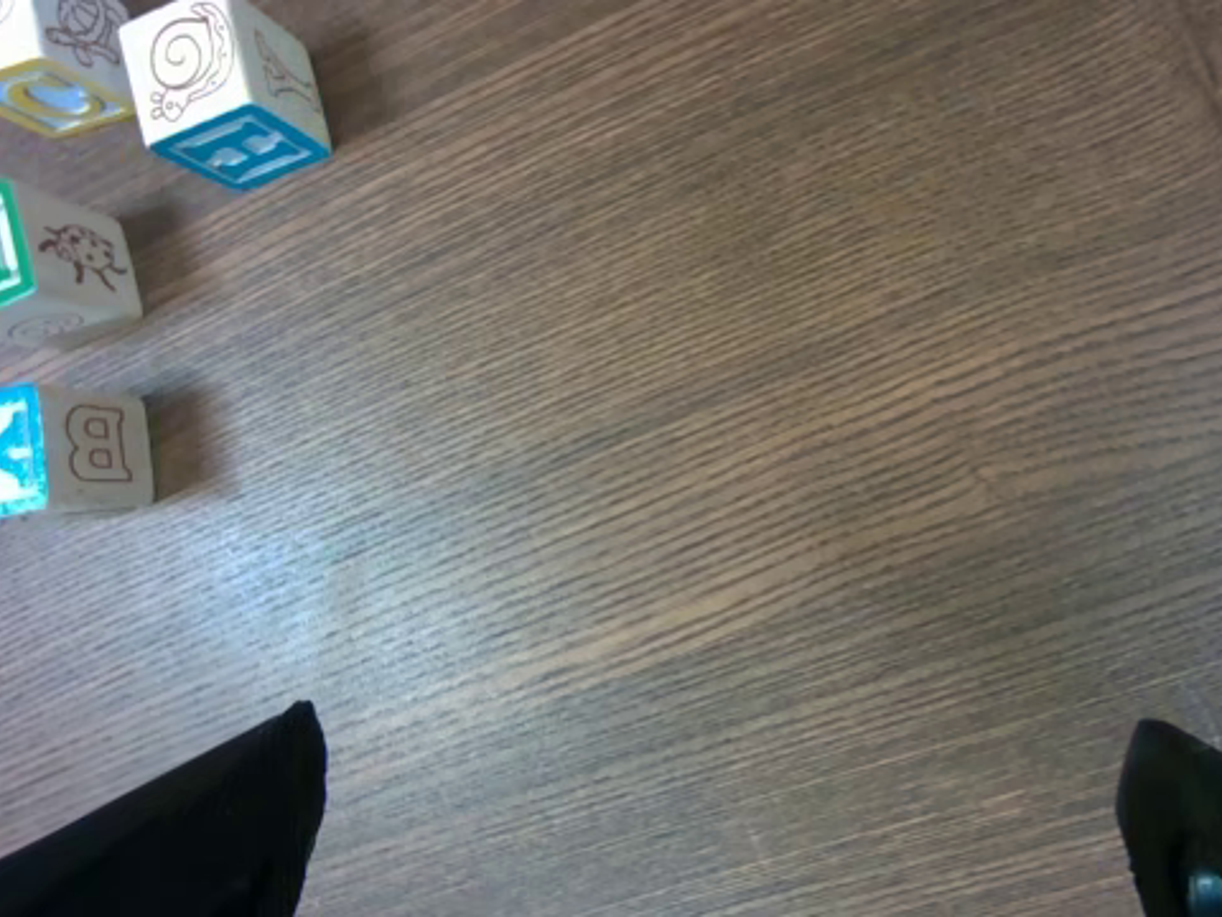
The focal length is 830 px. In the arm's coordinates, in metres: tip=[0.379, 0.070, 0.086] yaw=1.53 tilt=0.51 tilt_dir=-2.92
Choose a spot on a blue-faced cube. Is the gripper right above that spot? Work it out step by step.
Blue-faced cube: at (225, 85)
Where the gripper would land: (784, 631)
Gap right in the picture ≈ -0.126 m
Gap up in the picture ≈ 0.124 m
Picture right, in the arm's axes = (cos(yaw), sin(yaw)) = (cos(1.53), sin(1.53)) = (0.041, 0.999)
Picture up, in the arm's axes = (-sin(yaw), cos(yaw)) = (-0.999, 0.041)
Move = gap right × picture right + gap up × picture up = -0.126 × (0.041, 0.999) + 0.124 × (-0.999, 0.041) = (-0.129, -0.121) m
New position = tip + move = (0.379, 0.070) + (-0.129, -0.121) = (0.250, -0.051) m
Distance to move = √((-0.129)² + (-0.121)²) = 0.177 m
Lined up (within 0.02 m)? 0.177 ≥ 0.02, so no
